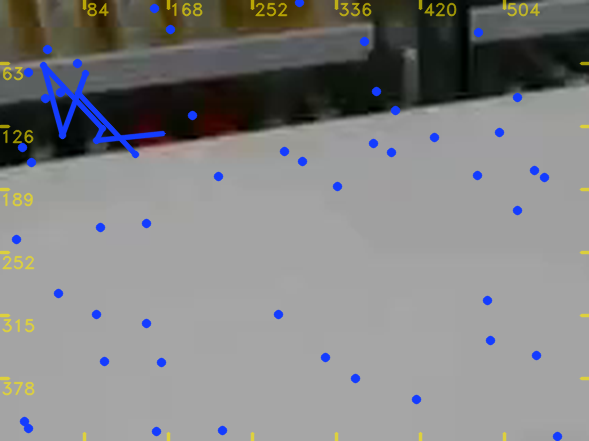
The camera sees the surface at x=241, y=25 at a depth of 107 cm.
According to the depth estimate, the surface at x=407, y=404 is 30 cm from the camera.
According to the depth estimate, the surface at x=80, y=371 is 34 cm from the camera.
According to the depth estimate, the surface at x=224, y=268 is 40 cm from the camera.
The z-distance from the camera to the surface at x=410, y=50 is 100 cm.
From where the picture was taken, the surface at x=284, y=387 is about 32 cm away.
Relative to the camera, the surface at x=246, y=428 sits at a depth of 30 cm.
